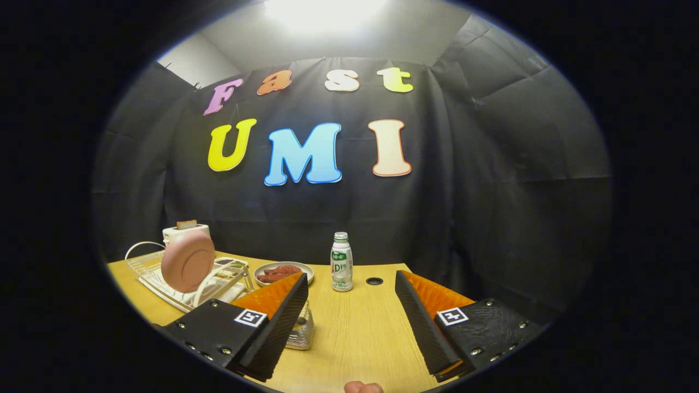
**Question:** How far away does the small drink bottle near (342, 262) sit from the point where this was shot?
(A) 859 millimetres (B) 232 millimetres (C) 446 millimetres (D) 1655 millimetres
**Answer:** C

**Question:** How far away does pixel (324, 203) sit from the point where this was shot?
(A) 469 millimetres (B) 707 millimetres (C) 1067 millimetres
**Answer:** B

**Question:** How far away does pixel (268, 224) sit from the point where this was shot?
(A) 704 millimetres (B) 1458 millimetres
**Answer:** A

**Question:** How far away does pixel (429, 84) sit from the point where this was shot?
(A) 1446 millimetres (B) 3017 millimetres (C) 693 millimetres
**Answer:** C

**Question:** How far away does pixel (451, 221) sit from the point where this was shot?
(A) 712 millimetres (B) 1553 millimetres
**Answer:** A

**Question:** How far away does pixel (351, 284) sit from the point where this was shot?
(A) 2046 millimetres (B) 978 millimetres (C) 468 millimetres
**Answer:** C

